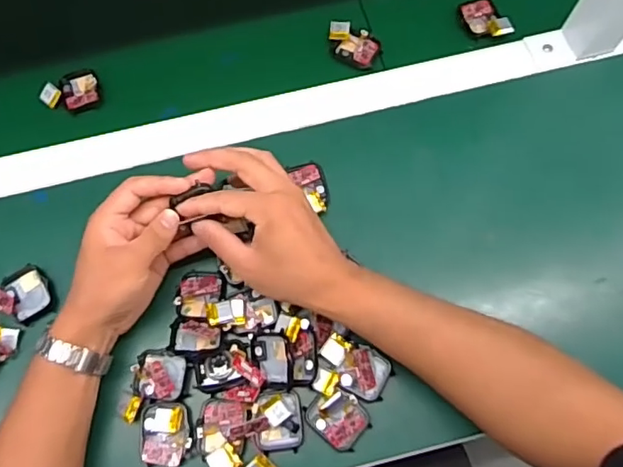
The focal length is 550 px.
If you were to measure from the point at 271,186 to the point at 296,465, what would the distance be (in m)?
0.213

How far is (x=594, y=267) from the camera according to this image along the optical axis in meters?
0.486

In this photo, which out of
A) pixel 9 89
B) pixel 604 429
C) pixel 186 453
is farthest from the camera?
pixel 9 89

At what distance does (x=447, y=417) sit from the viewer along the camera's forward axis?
434 mm

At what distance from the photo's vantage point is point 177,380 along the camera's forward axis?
44.3cm

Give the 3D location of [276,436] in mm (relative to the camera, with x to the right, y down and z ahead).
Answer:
(-27, 157, 432)

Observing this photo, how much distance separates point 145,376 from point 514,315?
0.304 meters

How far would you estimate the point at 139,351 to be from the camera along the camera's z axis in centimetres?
44.8

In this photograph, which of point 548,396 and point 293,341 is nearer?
point 548,396

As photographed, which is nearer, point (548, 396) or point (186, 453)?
point (548, 396)

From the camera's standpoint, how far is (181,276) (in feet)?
1.540

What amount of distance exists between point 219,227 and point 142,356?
0.418 feet

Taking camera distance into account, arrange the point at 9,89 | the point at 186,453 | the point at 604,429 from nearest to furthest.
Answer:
1. the point at 604,429
2. the point at 186,453
3. the point at 9,89

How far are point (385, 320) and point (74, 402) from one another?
0.232 metres

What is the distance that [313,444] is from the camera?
1.419 ft

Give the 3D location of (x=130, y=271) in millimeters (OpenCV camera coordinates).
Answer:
(-131, 27, 396)

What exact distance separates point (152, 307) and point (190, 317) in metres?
0.033

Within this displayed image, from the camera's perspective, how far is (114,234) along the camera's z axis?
41.5cm

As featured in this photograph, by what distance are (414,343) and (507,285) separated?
0.133 meters

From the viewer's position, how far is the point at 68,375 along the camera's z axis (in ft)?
1.307

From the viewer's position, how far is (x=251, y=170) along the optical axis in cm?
41.0

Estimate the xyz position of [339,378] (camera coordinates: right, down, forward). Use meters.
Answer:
(0.021, 0.114, 0.438)

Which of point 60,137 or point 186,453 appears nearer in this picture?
point 186,453
